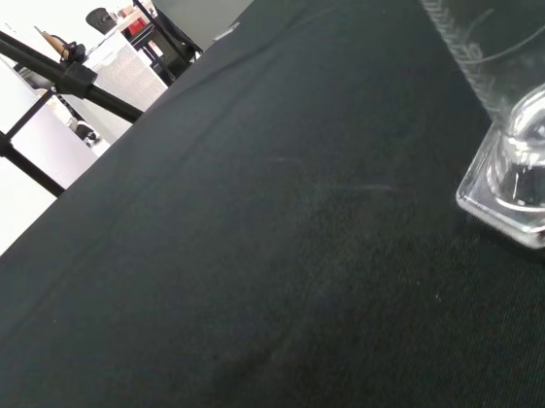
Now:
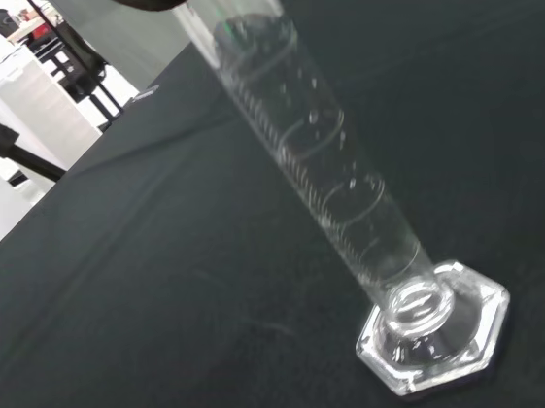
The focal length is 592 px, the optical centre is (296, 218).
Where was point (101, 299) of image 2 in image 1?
[167, 203]
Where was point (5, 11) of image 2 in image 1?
[104, 9]
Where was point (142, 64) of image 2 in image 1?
hidden
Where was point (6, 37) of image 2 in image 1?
[104, 34]
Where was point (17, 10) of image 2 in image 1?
[117, 10]
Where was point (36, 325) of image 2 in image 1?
[100, 238]
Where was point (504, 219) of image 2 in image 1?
out of view
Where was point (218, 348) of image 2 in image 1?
[293, 221]
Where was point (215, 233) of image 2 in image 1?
[293, 120]
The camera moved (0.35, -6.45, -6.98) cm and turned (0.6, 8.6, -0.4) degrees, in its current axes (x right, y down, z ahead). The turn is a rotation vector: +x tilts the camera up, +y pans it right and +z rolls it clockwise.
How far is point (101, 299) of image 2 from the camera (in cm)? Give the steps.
Same point in image 1: (167, 203)
Lens distortion: small
Without the rotation = (167, 203) rotated by (-0.6, -8.6, 0.4) degrees = (70, 207)
Disparity in y = 207 − 299 = -92 px
Pixels from centre = 207 − 218 = -11 px
Depth = (focal length × move down − pixels from centre × move ahead) / disparity = (592 × (-6.45) − (-11) × (-6.98)) / (-92) = (-3818.4 − 76.78) / (-92) = -3895.18 / (-92) = 42.3 cm
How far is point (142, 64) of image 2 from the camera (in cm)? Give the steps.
Same point in image 1: hidden, so can't triangulate
Estimated depth ≈ 237.0 cm
